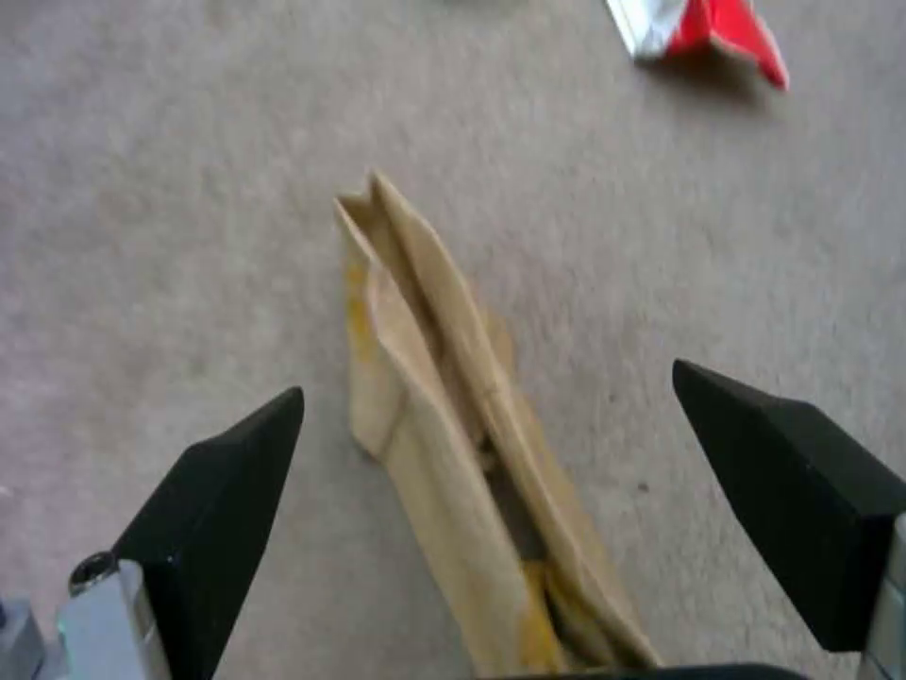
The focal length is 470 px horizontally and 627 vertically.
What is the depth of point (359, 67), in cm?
30.9
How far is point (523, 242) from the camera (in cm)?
26.6
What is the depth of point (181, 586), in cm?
7.0
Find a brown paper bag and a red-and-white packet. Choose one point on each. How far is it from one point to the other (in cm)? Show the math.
Brown paper bag: at (432, 390), depth: about 16.7 cm
Red-and-white packet: at (659, 29), depth: about 31.0 cm
Difference across the image: about 22.3 cm
Depth difference = 31.0 - 16.7 = 14.3 cm
Straight-line distance = sqrt(difference across the image^2 + depth difference^2) = sqrt(22.3^2 + 14.3^2) = 26.5 cm
